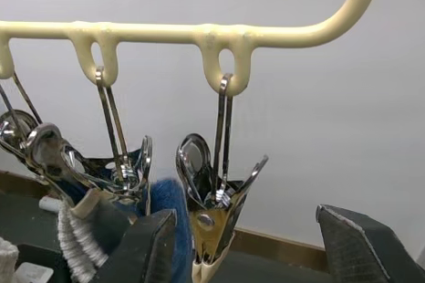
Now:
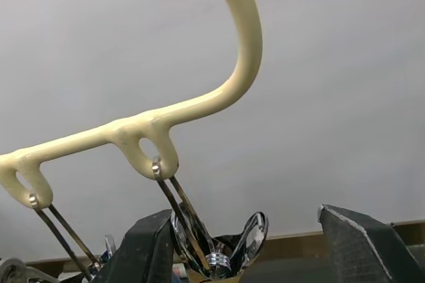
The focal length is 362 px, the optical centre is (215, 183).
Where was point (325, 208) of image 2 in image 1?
on the gripper
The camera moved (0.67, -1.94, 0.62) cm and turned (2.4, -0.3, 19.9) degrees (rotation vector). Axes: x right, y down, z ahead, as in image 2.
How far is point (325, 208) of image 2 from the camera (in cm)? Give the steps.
Match in image 1: it moves with the camera, so can't triangulate
Depth: about 10.6 cm
